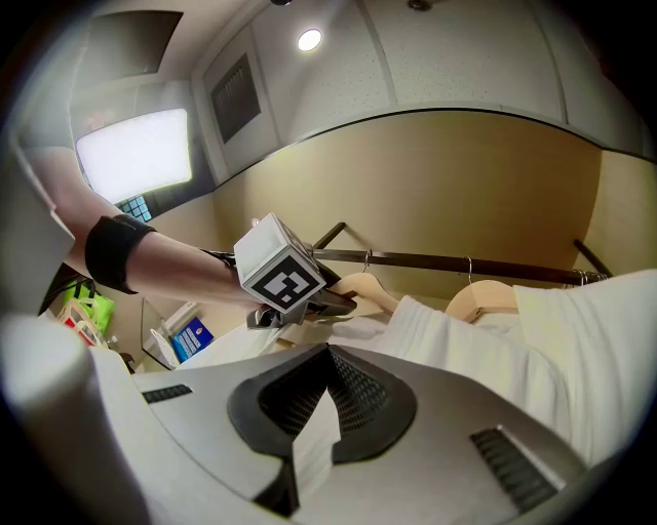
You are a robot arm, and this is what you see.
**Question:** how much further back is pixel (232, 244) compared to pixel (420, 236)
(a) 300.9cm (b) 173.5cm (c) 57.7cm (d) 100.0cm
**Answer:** (c)

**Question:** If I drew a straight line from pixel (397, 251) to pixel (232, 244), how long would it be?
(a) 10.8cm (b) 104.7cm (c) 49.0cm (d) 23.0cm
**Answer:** (b)

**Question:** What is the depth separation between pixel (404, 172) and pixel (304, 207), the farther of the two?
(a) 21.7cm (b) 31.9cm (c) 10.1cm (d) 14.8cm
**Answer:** (a)

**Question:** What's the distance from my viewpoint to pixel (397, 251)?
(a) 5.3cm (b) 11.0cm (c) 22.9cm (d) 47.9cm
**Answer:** (d)

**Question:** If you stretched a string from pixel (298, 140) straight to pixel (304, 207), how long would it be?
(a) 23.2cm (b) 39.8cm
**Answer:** (a)

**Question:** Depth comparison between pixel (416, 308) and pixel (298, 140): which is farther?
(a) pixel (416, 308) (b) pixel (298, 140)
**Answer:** (b)

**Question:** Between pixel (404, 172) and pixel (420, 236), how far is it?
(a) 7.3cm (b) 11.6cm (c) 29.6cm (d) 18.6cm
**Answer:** (d)

